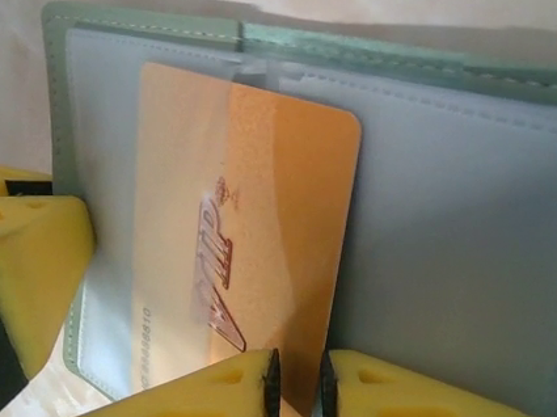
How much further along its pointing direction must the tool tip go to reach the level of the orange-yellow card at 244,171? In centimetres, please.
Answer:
approximately 1.7 centimetres
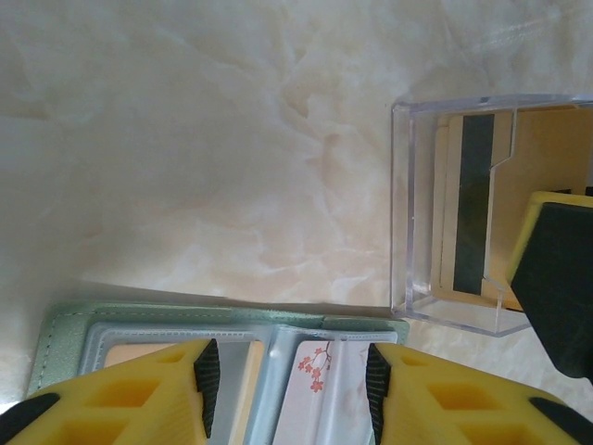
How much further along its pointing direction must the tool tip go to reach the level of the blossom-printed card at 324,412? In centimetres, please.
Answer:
approximately 3.7 centimetres
